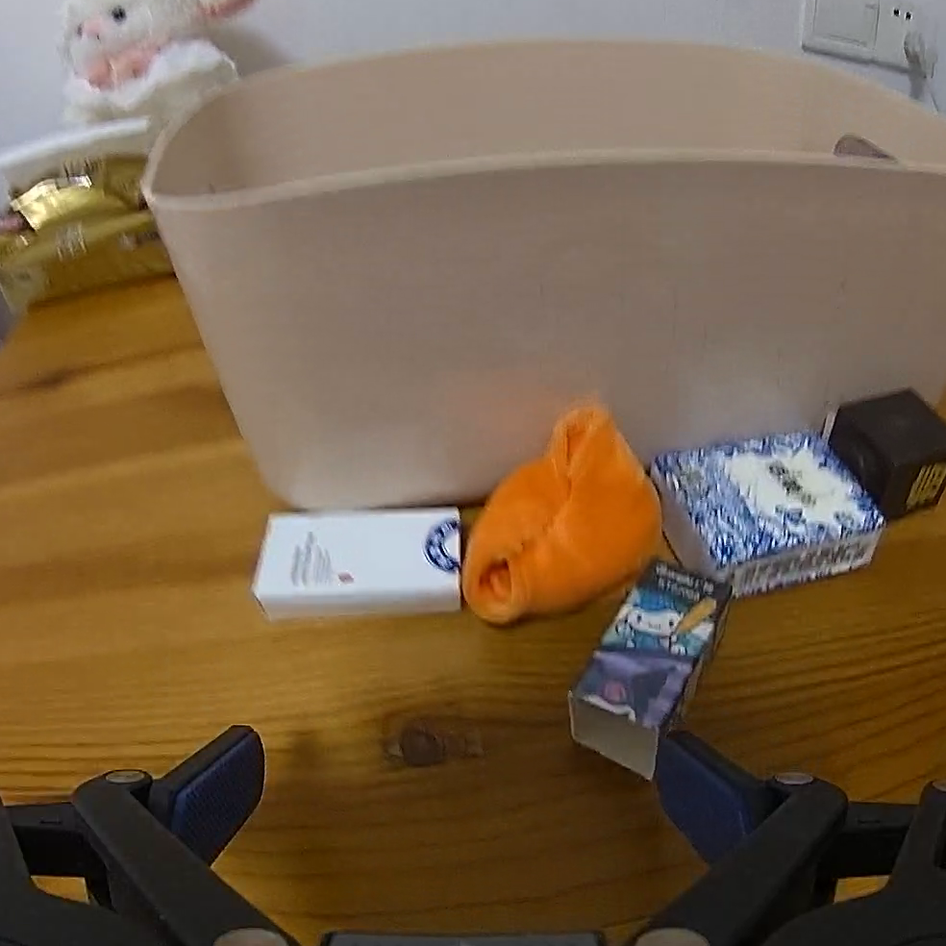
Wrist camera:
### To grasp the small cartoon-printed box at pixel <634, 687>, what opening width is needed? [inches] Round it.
approximately 1 in

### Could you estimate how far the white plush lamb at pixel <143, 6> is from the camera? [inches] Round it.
approximately 13 in

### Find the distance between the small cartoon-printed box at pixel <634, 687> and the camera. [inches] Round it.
approximately 6 in

